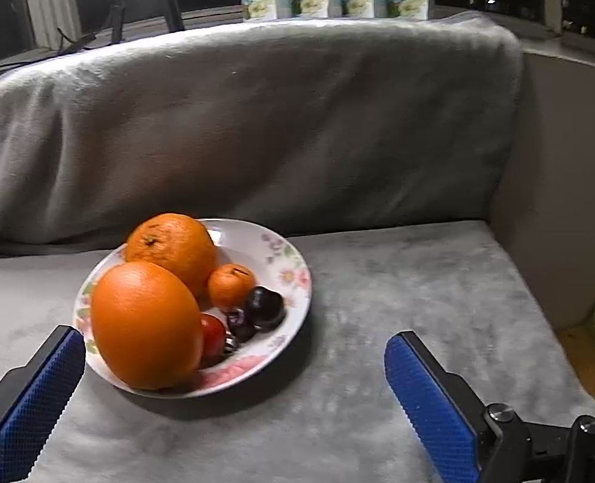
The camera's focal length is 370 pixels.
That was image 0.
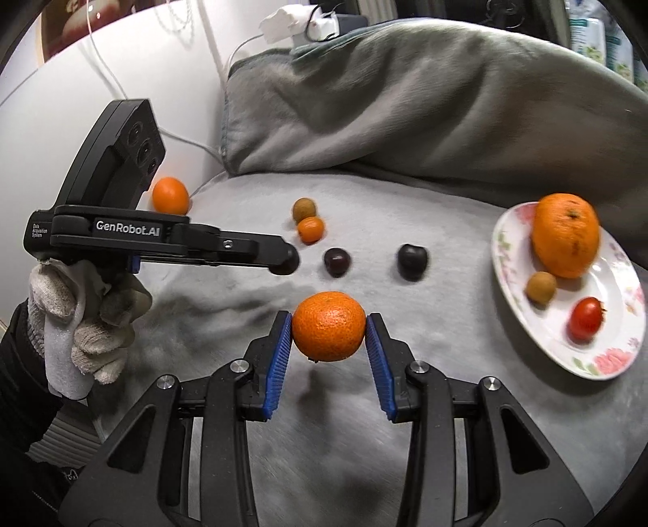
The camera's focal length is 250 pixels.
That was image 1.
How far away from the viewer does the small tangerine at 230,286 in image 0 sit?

0.265 metres

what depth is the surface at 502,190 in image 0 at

0.360 metres

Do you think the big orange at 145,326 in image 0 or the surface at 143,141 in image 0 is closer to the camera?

the big orange at 145,326 in image 0

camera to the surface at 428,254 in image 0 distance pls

0.328 metres

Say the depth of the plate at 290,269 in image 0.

0.287 metres

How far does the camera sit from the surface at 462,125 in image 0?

0.307 metres

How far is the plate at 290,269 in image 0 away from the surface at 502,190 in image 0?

0.255 metres

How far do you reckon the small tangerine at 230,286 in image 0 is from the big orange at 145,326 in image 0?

0.092 metres

